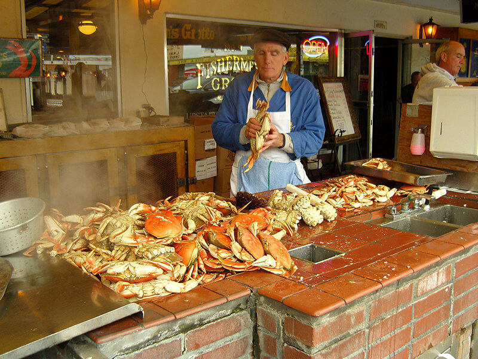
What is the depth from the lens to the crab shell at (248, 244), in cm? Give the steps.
Opposite edges: (235, 228), (263, 255)
Real span across the view ≈ 17.1 cm
Apparent span = sqrt((263 - 235)^2 + (255 - 228)^2) = 39 px
Focal length ≈ 460 px
Depth = focal length * real span / apparent span = 460 * 17.1 / 39 = 201.7 cm
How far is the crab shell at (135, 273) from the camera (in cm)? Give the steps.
Opposite edges: (98, 271), (172, 270)
Real span across the view ≈ 28.8 cm
Apparent span = sqrt((172 - 98)^2 + (271 - 270)^2) = 74 px
Depth = focal length * real span / apparent span = 460 * 28.8 / 74 = 179.0 cm
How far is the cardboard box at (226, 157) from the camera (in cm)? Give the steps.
Opposite edges: (219, 146), (219, 169)
Real span across the view ≈ 31.7 cm
Apparent span = 169 - 146 = 23 px
Depth = focal length * real span / apparent span = 460 * 31.7 / 23 = 634.0 cm
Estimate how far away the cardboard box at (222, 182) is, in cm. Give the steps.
Opposite edges: (223, 169), (221, 196)
Real span across the view ≈ 37.1 cm
Apparent span = sqrt((223 - 221)^2 + (196 - 169)^2) = 27 px
Depth = focal length * real span / apparent span = 460 * 37.1 / 27 = 632.1 cm
